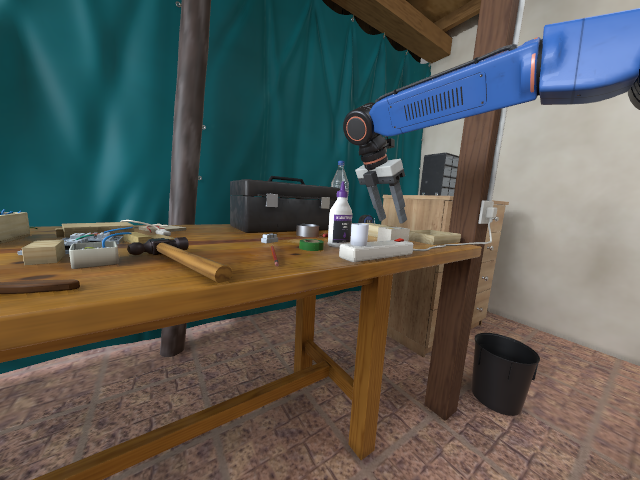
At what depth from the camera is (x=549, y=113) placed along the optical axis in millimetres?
1734

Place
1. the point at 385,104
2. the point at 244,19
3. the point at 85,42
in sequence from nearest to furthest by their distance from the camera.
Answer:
the point at 385,104 < the point at 85,42 < the point at 244,19

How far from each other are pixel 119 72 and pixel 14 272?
4.404ft

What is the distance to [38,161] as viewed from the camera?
108.7 centimetres

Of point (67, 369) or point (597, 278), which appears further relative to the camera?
point (597, 278)

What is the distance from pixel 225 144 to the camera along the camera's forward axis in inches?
58.91

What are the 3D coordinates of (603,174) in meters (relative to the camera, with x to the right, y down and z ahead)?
(1.817, -0.420, 1.541)

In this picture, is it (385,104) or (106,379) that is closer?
(385,104)

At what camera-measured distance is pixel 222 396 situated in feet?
3.55

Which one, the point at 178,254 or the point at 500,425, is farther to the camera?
the point at 500,425

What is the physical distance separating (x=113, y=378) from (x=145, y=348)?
23.5 cm

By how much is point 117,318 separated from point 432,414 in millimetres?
1249

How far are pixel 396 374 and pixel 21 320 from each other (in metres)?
1.41

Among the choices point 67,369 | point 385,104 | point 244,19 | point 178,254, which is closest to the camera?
point 178,254

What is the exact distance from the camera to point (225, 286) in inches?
13.33

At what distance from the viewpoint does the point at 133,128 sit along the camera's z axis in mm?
1233

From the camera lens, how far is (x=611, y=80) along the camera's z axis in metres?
0.32

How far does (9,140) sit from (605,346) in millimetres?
3413

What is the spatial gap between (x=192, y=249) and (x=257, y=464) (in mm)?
793

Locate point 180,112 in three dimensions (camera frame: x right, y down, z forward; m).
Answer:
(-0.684, -0.625, 1.178)

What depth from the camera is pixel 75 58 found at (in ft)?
3.58

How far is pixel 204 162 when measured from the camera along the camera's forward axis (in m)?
1.44

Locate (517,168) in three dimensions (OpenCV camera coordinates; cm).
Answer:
(156.2, -56.6, 190.2)
